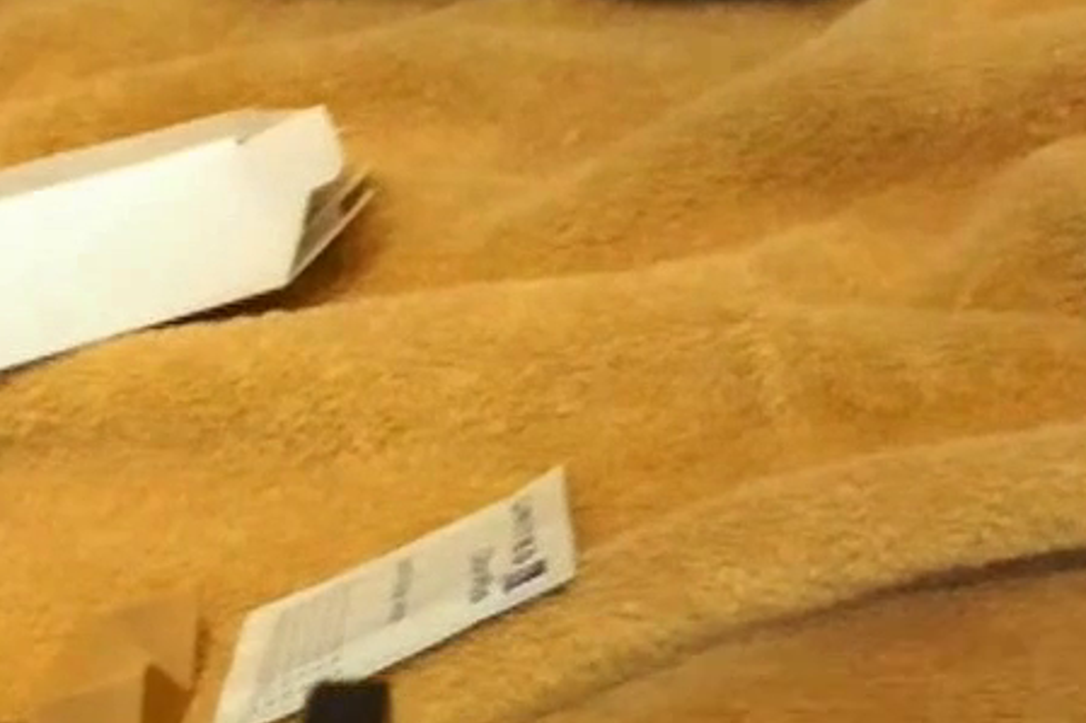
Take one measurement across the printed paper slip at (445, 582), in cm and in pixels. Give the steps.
True size ≈ 8.1 cm
Endpoints: (219, 689), (571, 523)
Size in pixels = √((571 − 219)² + (689 − 523)²) = 389 px
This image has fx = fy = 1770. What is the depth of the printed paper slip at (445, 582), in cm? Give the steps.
Distance from the camera = focal length × true size / size in pixels = 1770 × 8.1 / 389 = 36.9 cm
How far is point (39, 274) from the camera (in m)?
0.448
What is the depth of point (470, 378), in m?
0.408
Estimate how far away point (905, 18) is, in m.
0.445
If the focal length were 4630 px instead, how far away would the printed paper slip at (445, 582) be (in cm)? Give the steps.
Distance from the camera = focal length × true size / size in pixels = 4630 × 8.1 / 389 = 96.4 cm
